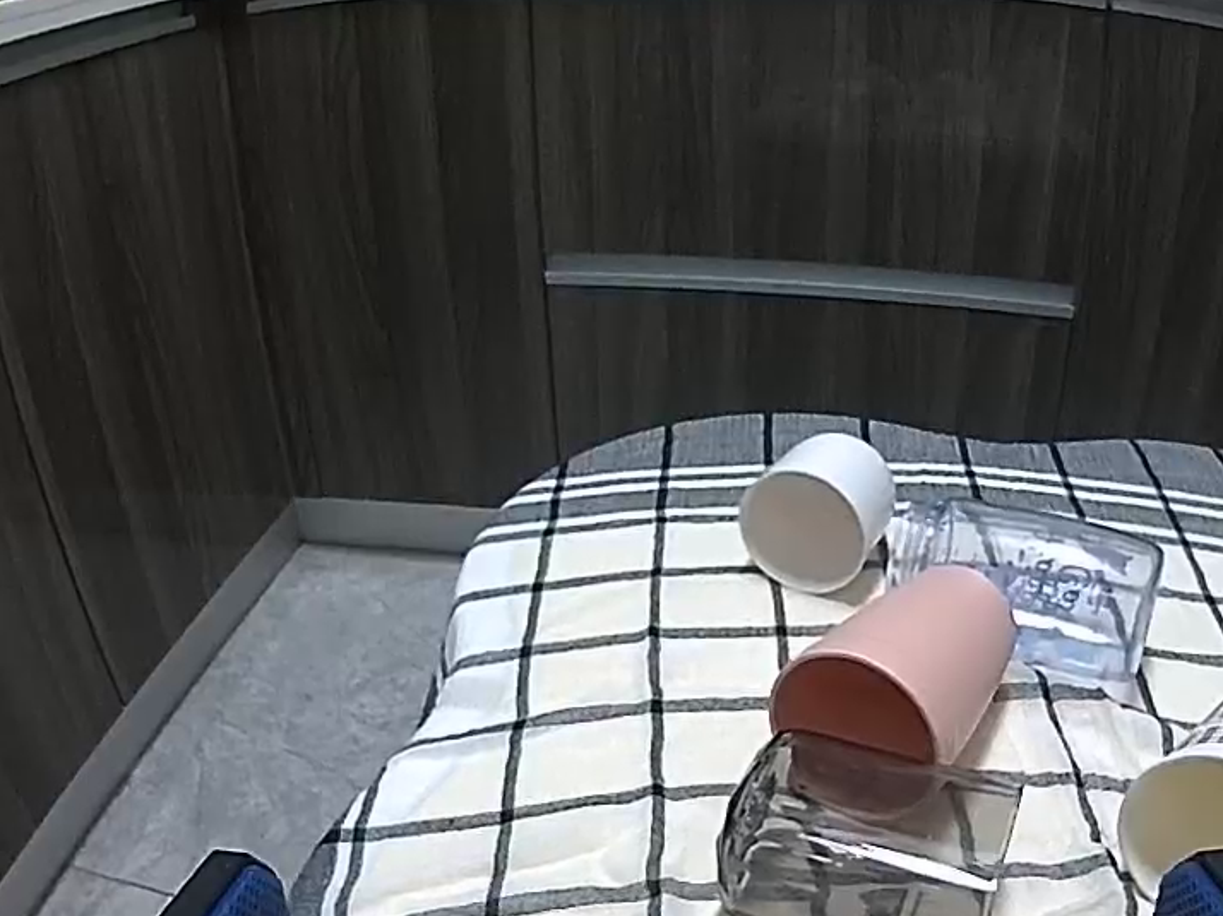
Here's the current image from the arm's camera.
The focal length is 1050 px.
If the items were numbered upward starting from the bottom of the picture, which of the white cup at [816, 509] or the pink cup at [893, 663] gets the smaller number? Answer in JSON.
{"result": "the pink cup"}

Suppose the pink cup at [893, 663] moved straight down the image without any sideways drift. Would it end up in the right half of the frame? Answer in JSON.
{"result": "yes"}

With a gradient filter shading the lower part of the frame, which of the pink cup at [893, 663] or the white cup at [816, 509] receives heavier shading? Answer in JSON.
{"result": "the pink cup"}

